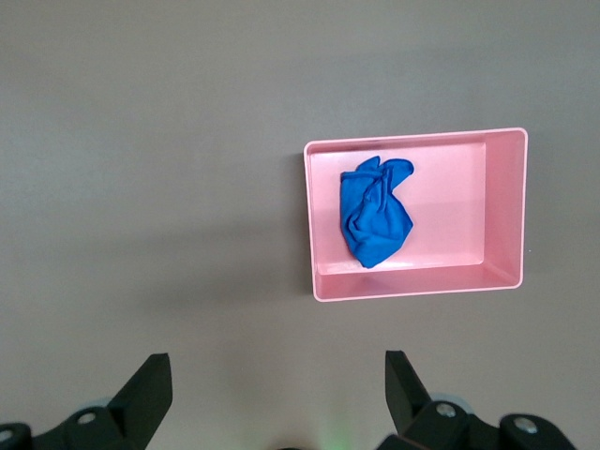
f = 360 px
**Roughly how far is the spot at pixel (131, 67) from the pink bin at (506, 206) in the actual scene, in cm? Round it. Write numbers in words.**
Sixty-five centimetres

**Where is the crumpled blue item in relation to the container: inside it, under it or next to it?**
Inside the container

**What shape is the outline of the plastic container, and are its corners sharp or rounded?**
Rectangular with rounded corners

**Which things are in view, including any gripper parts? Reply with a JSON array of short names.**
["pink bin", "blue cloth", "black gripper fingers", "grey surface"]

